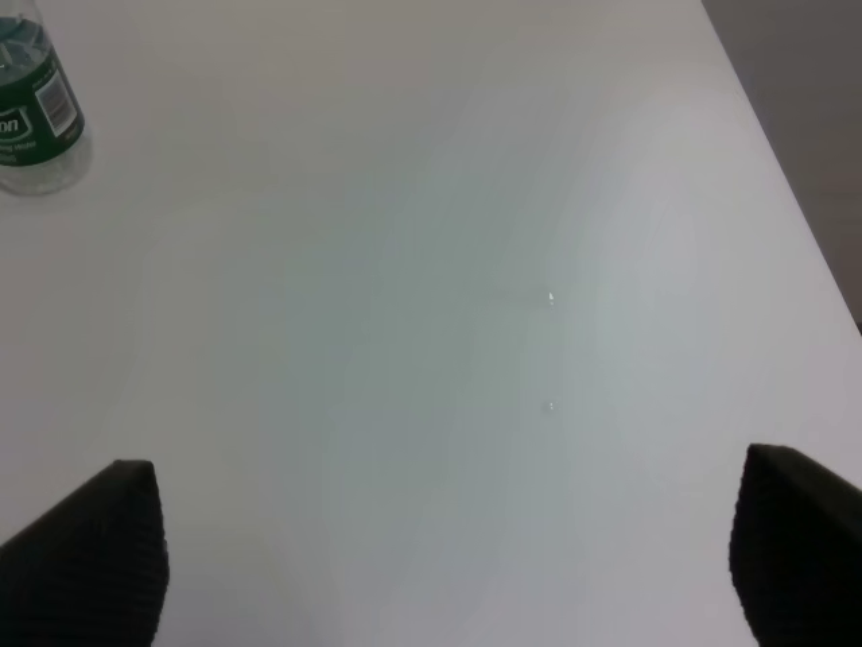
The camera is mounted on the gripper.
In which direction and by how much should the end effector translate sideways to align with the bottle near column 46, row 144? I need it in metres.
0.207 metres left
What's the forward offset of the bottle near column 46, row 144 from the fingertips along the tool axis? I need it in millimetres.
344 millimetres
